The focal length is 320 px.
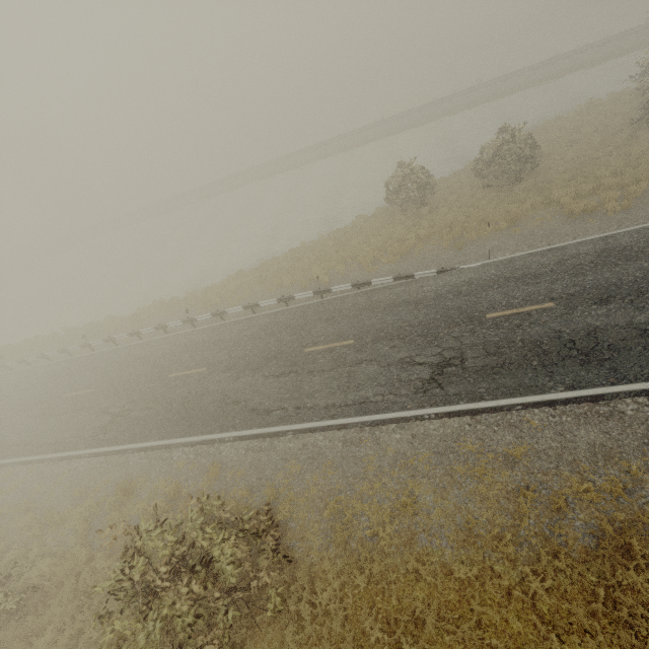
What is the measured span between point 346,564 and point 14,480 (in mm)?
16265

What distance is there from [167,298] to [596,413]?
83.7 feet

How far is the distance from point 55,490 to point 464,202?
24.7 metres

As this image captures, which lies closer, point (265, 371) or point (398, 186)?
point (265, 371)

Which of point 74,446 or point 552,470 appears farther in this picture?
point 74,446

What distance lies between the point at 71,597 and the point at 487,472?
12.6 meters

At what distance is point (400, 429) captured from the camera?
34.1 feet

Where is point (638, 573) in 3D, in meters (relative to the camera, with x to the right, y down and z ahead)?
(6.37, 5.05, 6.59)

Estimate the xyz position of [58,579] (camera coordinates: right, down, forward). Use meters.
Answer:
(-8.61, 8.25, 10.50)

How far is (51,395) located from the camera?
18750 millimetres

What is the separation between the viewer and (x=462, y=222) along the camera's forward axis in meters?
18.1

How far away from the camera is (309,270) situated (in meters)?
20.1

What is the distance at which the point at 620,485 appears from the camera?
7410mm

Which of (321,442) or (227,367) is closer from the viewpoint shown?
(321,442)

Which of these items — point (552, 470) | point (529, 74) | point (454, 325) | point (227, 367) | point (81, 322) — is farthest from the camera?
point (529, 74)

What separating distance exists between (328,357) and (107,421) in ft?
36.3

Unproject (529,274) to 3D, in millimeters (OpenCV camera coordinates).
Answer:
(8301, -2029, 13117)

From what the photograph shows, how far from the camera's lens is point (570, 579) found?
6.89 m

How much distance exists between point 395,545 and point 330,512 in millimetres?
1928

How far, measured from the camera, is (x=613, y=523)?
7180 mm

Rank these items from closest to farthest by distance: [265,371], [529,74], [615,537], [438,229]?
[615,537]
[265,371]
[438,229]
[529,74]

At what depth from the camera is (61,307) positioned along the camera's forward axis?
32.4 meters
